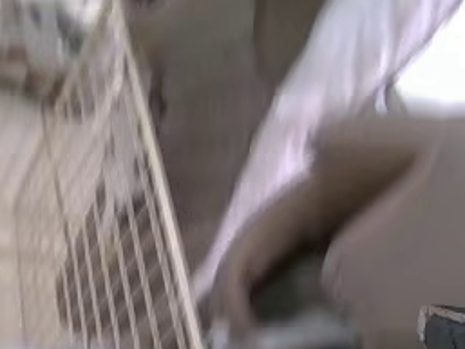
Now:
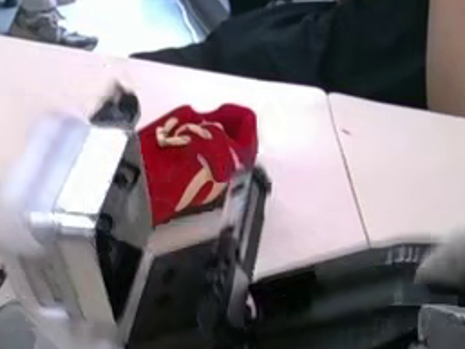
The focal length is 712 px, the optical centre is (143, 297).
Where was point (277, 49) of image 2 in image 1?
out of view
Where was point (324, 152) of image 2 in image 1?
out of view
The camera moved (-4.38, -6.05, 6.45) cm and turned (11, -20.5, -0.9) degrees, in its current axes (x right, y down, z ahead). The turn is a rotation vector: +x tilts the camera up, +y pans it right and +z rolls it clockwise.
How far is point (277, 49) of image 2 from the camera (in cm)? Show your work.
Match in image 1: out of view, so can't triangulate
Depth ≈ 104.5 cm
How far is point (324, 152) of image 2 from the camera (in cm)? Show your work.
Match in image 1: out of view, so can't triangulate
Depth ≈ 60.5 cm
